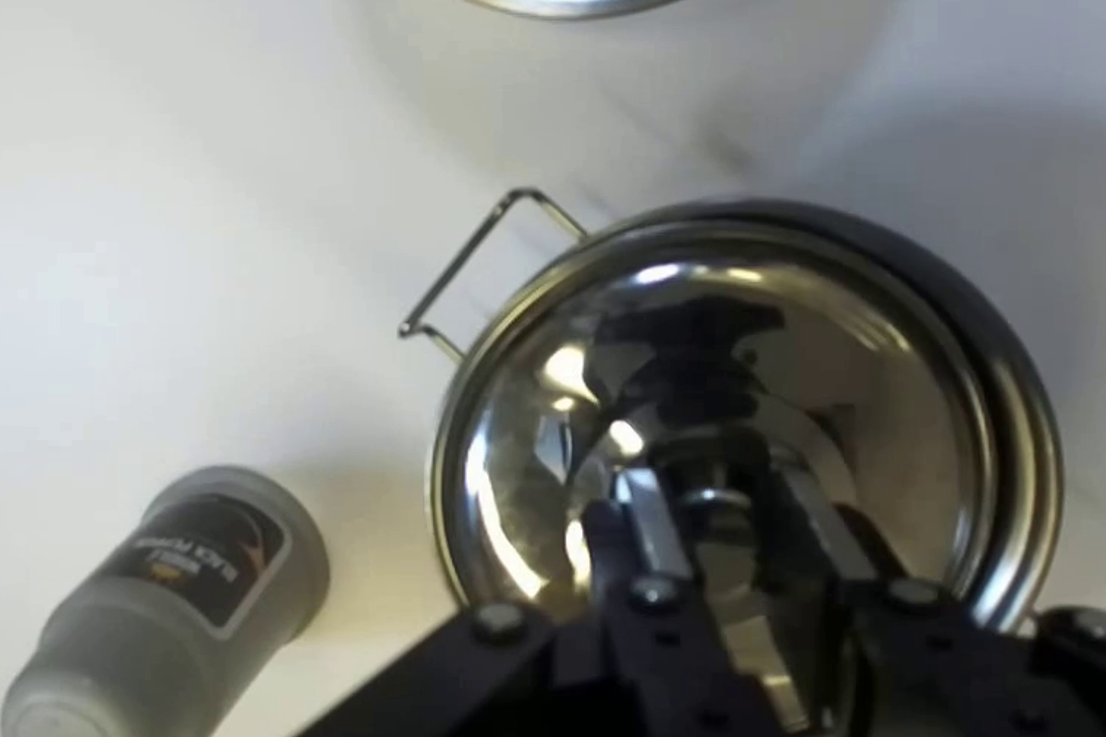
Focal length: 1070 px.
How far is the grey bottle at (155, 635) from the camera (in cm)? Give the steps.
Real span ≈ 3.7 cm
Opposite edges: (89, 576), (232, 704)
Span in the image = √((232 − 89)² + (704 − 576)²) = 192 px
Depth = focal length × real span / span in the image = 1070 × 3.7 / 192 = 20.6 cm
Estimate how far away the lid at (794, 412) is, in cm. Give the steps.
Real span ≈ 10.0 cm
Opposite edges: (447, 404), (1051, 418)
Span in the image = √((1051 − 447)² + (418 − 404)²) = 604 px
Depth = focal length × real span / span in the image = 1070 × 10.0 / 604 = 17.7 cm
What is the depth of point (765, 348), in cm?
18.0
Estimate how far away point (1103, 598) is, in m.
0.215
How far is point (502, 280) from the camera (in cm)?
21.9
